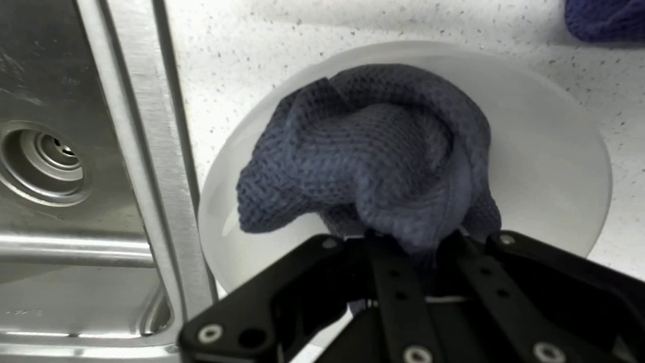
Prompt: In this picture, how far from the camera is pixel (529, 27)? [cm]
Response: The camera is 20.4 centimetres from pixel (529, 27).

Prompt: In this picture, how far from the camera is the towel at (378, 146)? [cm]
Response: The camera is 11.5 centimetres from the towel at (378, 146).

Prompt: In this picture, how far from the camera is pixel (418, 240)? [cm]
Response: The camera is 11.3 centimetres from pixel (418, 240).

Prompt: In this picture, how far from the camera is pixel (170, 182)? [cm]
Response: The camera is 27.1 centimetres from pixel (170, 182).

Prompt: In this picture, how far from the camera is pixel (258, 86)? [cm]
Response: The camera is 22.9 centimetres from pixel (258, 86).

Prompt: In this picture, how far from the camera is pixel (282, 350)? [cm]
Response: The camera is 9.4 centimetres from pixel (282, 350).

